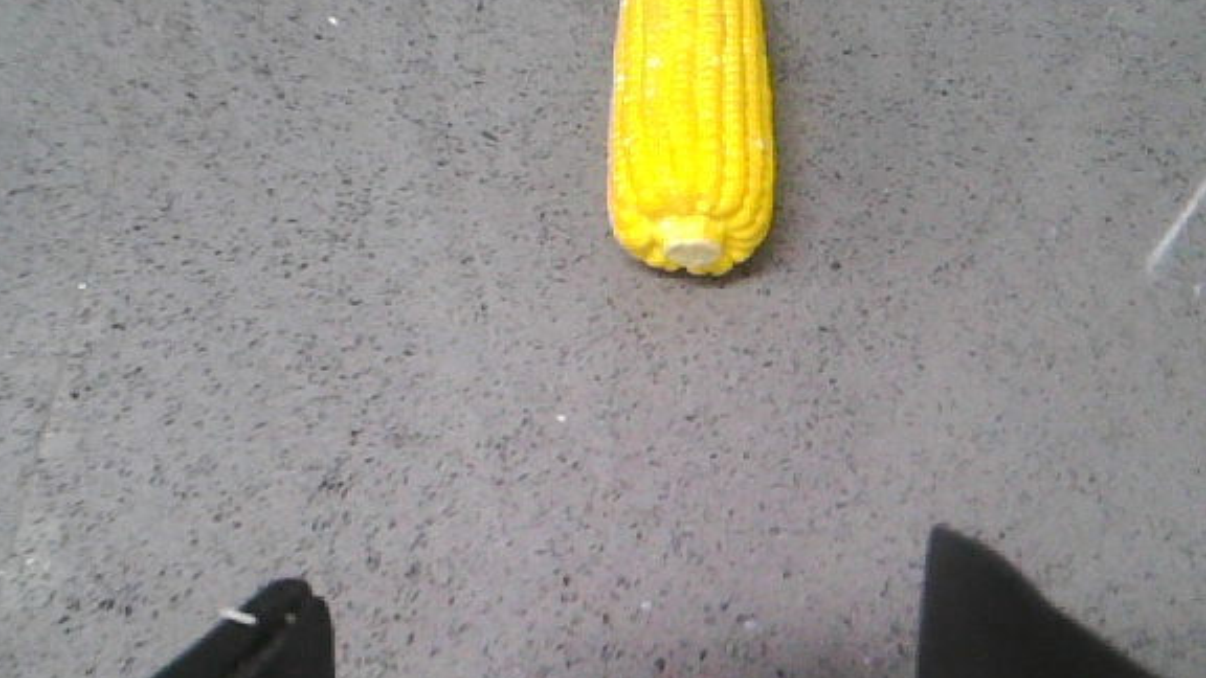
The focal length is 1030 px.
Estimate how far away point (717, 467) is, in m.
0.30
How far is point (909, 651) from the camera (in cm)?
27.3
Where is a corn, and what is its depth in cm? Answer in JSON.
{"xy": [691, 97], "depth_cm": 30.8}
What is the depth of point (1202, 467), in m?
0.30
